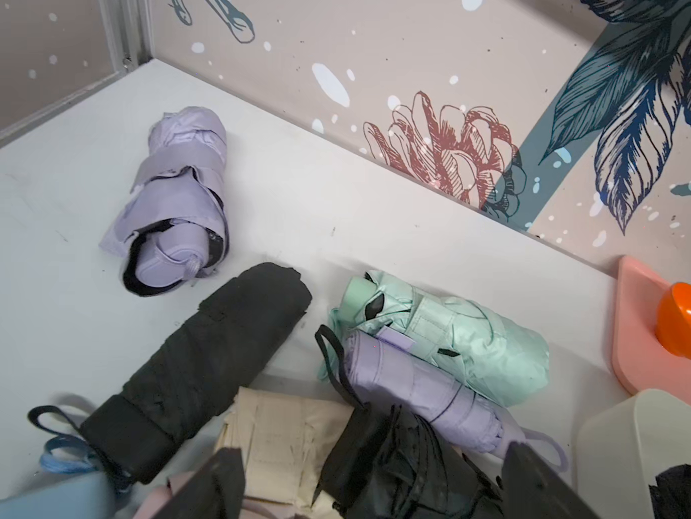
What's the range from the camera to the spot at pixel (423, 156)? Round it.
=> 0.51 m
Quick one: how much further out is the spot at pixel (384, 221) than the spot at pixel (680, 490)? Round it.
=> 0.19 m
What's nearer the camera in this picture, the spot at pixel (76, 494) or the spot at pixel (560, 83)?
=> the spot at pixel (76, 494)
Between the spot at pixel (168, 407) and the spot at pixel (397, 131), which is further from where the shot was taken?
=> the spot at pixel (397, 131)
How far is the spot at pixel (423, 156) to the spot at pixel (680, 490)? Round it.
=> 0.44 m
